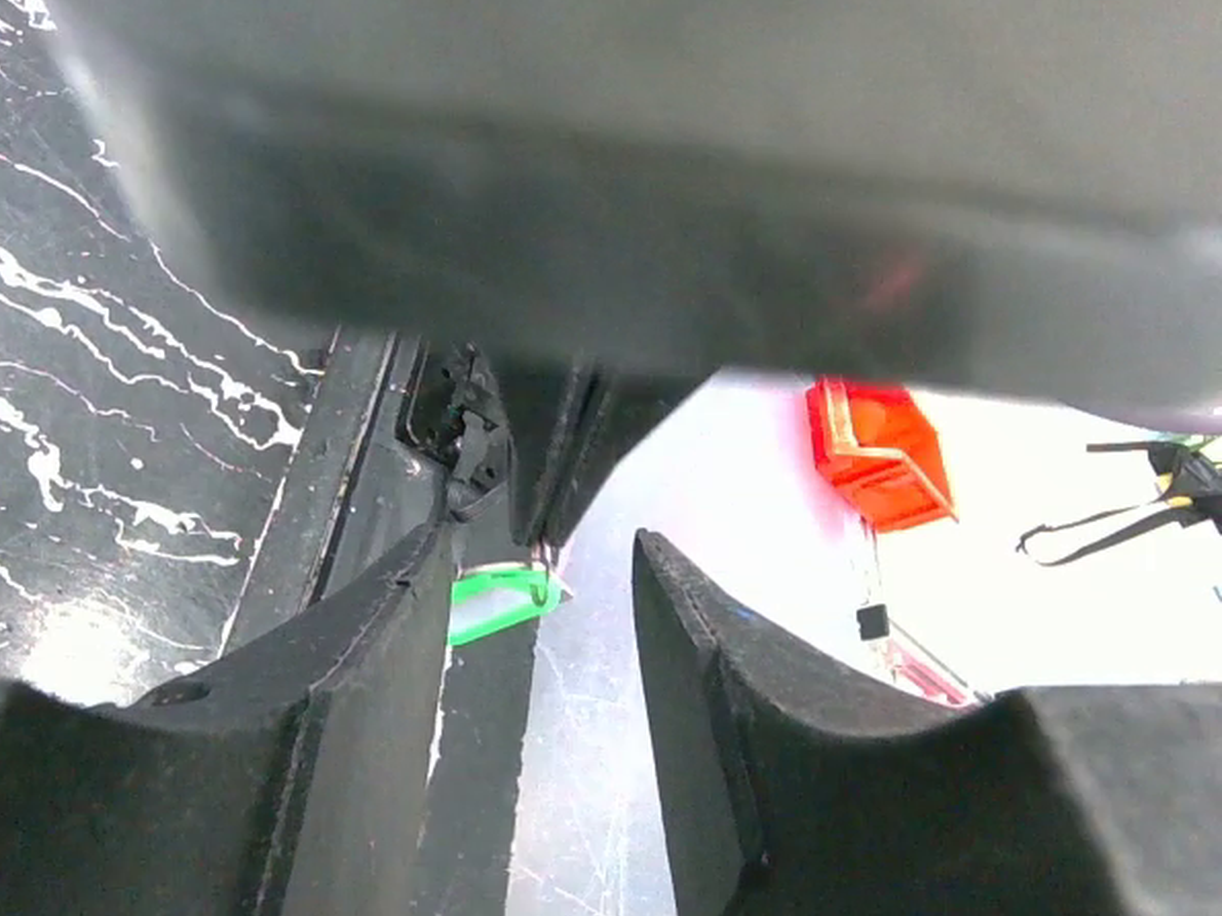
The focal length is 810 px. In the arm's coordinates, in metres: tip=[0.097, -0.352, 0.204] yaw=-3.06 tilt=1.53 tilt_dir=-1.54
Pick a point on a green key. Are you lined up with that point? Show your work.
Green key: pixel (504, 600)
Spot straight below the gripper: (129, 739)
Offset right in the picture ~ 0.015 m
Offset up in the picture ~ 0.002 m
Picture right, in the arm's axes = (cos(yaw), sin(yaw)) = (cos(-3.06), sin(-3.06)) = (-0.997, -0.082)
Picture up, in the arm's axes = (-sin(yaw), cos(yaw)) = (0.082, -0.997)
Move = offset right * picture right + offset up * picture up = 0.015 * (-0.997, -0.082) + 0.002 * (0.082, -0.997) = (-0.015, -0.003) m
New position = tip + move = (0.097, -0.352) + (-0.015, -0.003) = (0.082, -0.355) m
Distance to move = sqrt((-0.015)**2 + (-0.003)**2) = 0.015 m
Lined up (within 0.02 m)? 0.015 < 0.02, so yes
